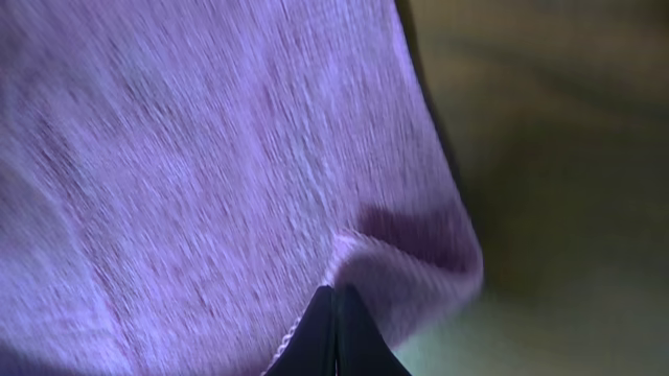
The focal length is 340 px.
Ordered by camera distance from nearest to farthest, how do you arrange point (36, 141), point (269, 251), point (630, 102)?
point (630, 102) → point (269, 251) → point (36, 141)

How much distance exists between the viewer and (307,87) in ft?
0.350

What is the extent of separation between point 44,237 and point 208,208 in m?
0.094

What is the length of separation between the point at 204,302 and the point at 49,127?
0.101 metres

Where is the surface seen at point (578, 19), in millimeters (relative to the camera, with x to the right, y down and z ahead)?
(61, -41, 83)

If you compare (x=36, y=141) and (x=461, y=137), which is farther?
(x=36, y=141)

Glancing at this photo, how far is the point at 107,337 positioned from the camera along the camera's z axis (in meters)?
0.152

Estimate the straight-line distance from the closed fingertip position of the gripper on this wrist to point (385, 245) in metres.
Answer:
0.025

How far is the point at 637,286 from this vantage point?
8.8 centimetres

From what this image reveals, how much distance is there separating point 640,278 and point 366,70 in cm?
9.2

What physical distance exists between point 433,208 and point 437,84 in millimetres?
36

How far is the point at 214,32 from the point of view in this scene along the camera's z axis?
114 mm

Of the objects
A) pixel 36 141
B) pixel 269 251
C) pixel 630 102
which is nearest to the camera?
pixel 630 102

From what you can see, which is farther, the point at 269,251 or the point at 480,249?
the point at 269,251

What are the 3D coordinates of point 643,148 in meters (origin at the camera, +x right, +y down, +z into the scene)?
(0.077, -0.009, 0.083)

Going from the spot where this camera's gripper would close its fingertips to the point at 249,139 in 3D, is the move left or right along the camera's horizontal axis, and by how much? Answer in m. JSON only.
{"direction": "left", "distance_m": 0.028}

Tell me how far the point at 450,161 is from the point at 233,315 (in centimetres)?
9.6

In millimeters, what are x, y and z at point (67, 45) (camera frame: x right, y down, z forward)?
(-105, -56, 134)

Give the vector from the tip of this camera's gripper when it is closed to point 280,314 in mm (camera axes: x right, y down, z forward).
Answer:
(-18, 12, 27)

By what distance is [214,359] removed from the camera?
13.4 cm

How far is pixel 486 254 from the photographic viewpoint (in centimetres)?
9.8

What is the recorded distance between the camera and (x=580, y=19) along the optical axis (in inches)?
3.26

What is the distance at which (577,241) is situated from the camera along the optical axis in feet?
0.296

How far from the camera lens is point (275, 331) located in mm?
124

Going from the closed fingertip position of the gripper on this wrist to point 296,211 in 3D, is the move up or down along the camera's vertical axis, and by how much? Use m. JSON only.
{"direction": "up", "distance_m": 0.026}
